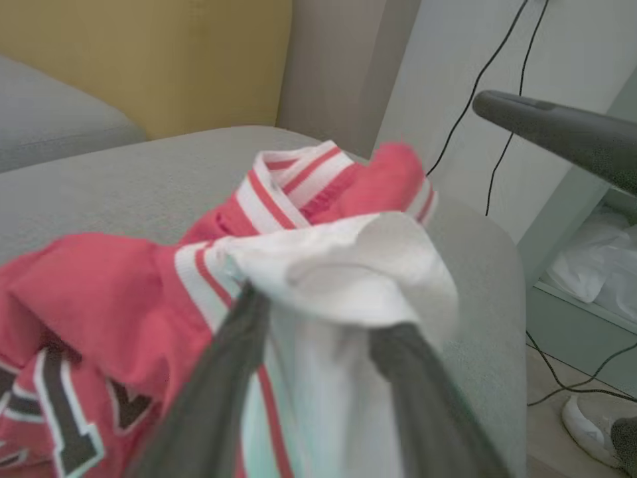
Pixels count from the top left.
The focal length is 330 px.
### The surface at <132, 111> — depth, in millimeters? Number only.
585

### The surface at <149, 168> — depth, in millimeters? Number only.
320

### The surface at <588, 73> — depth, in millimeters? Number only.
625

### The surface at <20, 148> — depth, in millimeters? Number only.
414

